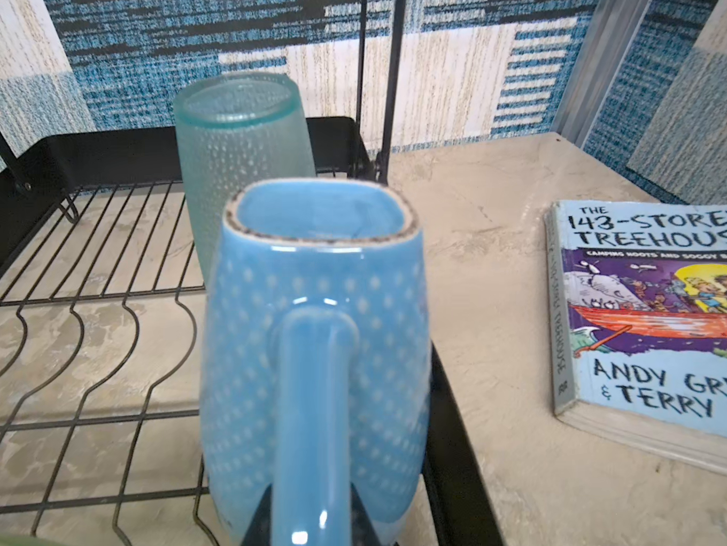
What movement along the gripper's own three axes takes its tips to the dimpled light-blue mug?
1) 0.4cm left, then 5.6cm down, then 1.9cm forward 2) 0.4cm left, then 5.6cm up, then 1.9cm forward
2
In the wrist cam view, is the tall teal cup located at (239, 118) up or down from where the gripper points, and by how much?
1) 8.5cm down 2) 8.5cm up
2
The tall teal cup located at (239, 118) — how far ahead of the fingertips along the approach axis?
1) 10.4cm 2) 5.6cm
1
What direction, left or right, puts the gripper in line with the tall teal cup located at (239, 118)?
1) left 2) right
1
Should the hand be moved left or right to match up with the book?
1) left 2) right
2
